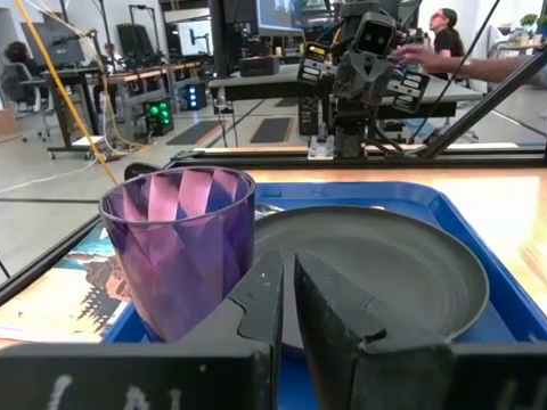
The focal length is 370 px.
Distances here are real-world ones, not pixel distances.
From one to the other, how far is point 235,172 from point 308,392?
0.17 metres

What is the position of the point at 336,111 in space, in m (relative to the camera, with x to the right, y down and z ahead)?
(0.117, -0.176, 0.699)

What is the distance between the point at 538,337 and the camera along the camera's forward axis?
0.954 ft

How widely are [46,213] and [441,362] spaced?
136.84 inches

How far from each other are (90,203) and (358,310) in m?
3.44

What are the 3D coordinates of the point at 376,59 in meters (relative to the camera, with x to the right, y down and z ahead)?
(0.144, -0.204, 0.526)

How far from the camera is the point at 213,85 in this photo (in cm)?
117.2

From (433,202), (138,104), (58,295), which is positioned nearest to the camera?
(58,295)

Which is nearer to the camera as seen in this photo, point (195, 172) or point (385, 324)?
point (385, 324)

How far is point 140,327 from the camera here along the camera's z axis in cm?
32.6

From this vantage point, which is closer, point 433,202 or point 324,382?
point 324,382

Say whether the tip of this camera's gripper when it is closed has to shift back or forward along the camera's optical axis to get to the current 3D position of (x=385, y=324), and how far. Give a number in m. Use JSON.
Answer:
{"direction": "back", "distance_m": 0.045}

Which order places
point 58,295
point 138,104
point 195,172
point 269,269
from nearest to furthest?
point 269,269
point 195,172
point 58,295
point 138,104

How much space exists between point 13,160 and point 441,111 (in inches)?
209.55

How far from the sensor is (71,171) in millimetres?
4042

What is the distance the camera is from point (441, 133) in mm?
720

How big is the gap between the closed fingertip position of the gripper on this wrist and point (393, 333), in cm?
5.1

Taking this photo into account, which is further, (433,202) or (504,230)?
(433,202)

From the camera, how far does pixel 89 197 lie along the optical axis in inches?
127.28

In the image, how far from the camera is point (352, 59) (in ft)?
1.68

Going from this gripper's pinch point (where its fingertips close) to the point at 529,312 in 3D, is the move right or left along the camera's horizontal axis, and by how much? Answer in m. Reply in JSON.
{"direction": "right", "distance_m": 0.205}

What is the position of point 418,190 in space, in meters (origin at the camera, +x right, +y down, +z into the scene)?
(0.222, -0.022, 0.578)

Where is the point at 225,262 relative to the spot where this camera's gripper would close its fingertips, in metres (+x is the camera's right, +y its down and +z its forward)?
(-0.032, 0.012, 0.098)

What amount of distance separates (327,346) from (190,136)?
516.6 cm

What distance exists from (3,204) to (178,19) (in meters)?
3.88

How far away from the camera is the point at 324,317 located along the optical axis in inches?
3.03

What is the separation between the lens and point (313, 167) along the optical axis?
75.0 cm
